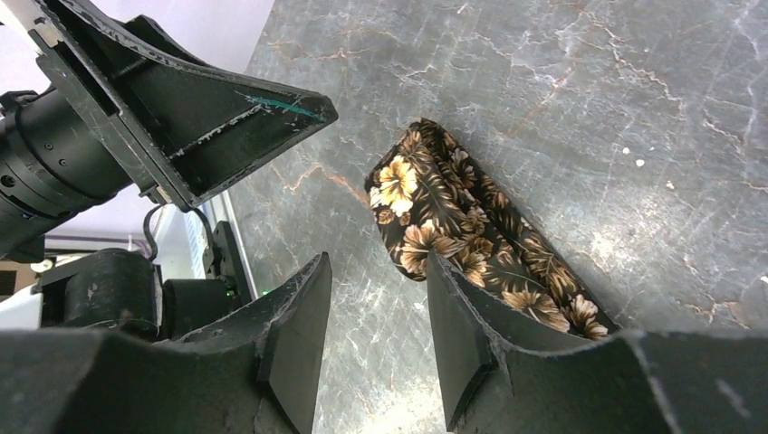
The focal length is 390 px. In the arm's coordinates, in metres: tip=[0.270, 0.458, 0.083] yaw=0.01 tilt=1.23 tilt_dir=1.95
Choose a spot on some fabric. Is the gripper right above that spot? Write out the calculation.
Fabric: at (441, 207)
Where the gripper would land: (481, 270)
Error right in the image ≈ 0.006 m (measured in the arm's xy plane; from this camera angle, the point appears left of the landing spot)
Error up in the image ≈ 0.025 m
Image right, in the arm's axes = (cos(yaw), sin(yaw)) = (cos(0.01), sin(0.01)) = (1.000, 0.010)
Image up, in the arm's axes = (-sin(yaw), cos(yaw)) = (-0.010, 1.000)
Move = error right * image right + error up * image up = 0.006 * (1.000, 0.010) + 0.025 * (-0.010, 1.000) = (0.006, 0.025) m
New position = tip + move = (0.270, 0.458) + (0.006, 0.025) = (0.276, 0.483) m
Length of the move = sqrt(0.006^2 + 0.025^2) = 0.026 m
Lined up (within 0.02 m)? 0.026 >= 0.02, so no
